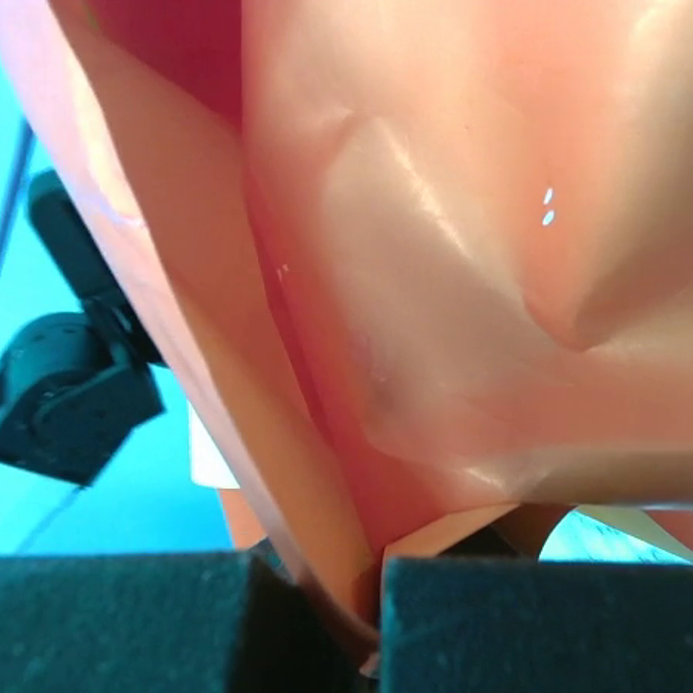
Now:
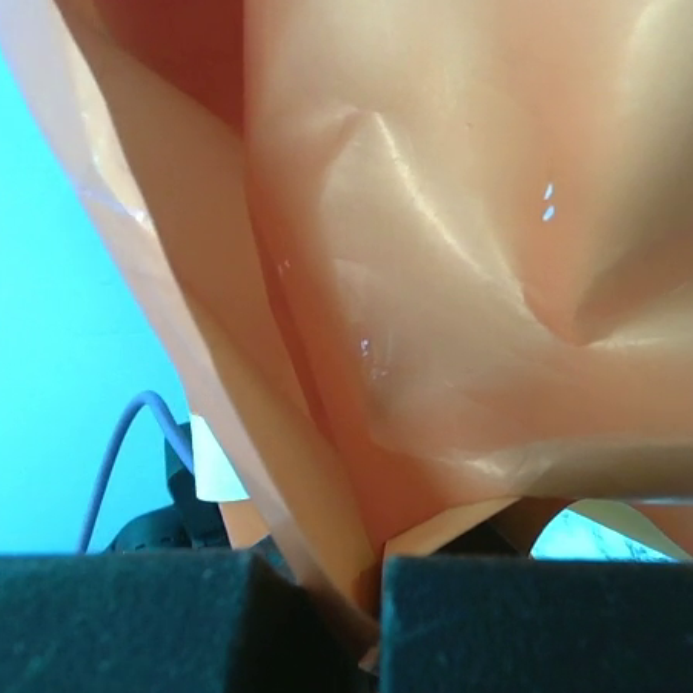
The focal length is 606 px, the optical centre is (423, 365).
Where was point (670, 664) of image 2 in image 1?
on the gripper
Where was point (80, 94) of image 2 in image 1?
moved
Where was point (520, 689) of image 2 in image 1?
on the gripper
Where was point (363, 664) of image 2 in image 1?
on the gripper
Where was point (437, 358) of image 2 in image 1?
moved
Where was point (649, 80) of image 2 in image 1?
moved
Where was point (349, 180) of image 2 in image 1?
moved
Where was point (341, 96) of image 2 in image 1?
moved
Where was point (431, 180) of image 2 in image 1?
moved
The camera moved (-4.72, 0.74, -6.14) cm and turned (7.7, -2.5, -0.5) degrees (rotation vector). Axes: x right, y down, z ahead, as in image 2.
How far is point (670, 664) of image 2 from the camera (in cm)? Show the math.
Same point in image 1: it moves with the camera, so can't triangulate
Depth by eye ~ 3.0 cm
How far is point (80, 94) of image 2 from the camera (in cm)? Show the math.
Same point in image 1: it moved, so can't triangulate
Depth by eye ~ 7.1 cm
